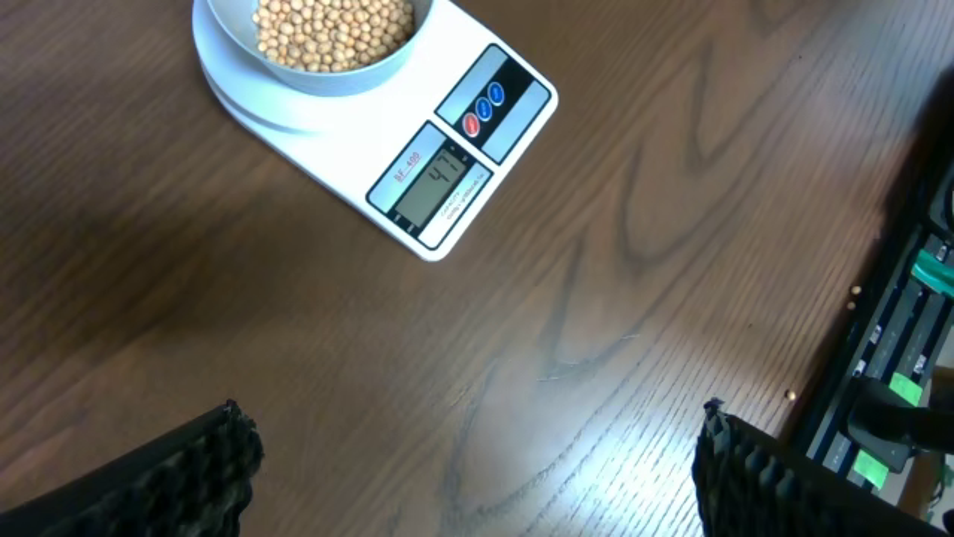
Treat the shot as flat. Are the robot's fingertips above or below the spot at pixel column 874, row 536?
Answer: Above.
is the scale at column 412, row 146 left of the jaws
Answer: Yes.
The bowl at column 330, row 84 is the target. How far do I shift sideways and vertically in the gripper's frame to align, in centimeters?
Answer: 8 centimeters to the left, then 5 centimeters up.
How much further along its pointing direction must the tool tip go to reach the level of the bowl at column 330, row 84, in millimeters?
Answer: About 204 millimeters.
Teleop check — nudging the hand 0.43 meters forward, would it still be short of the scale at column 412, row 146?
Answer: No.
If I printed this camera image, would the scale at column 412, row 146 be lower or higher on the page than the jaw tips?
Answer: Higher.
